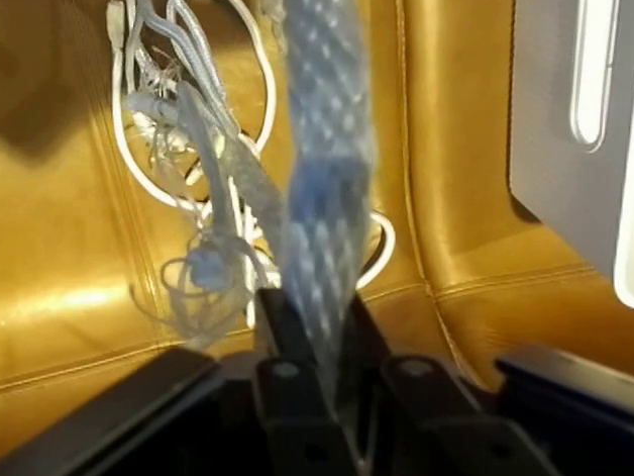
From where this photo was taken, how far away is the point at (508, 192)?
Roughly 60.3 cm.
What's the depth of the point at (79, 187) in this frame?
Somewhere near 51.6 cm.
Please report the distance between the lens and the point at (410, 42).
Looks like 53.9 cm.
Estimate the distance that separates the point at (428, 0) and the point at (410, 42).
Close to 2.9 cm.
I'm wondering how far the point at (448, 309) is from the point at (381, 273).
~6.0 cm
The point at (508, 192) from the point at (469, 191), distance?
The distance is about 3.1 cm.
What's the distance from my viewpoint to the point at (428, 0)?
Roughly 52.9 cm.
